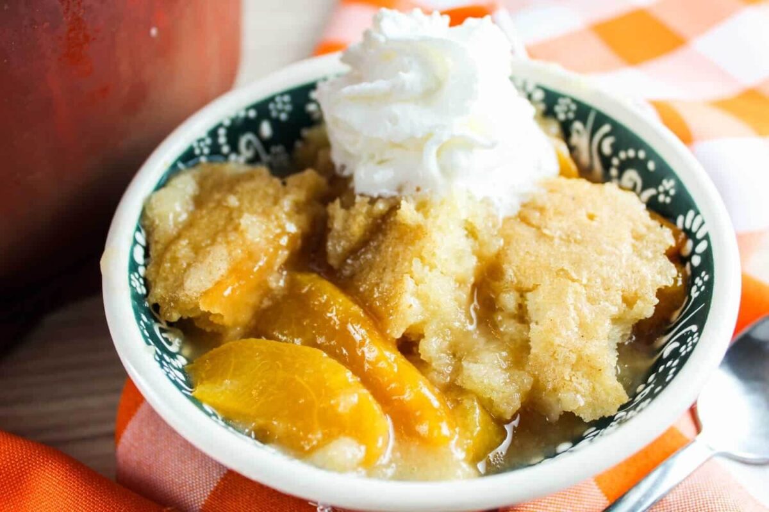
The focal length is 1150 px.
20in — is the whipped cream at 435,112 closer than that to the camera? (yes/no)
yes
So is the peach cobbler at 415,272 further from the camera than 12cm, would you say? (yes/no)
yes
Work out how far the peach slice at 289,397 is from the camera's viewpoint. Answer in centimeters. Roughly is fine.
Roughly 23cm.
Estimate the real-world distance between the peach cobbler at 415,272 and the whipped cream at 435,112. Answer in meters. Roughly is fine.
approx 0.04m
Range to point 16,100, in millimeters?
It's 242mm away.
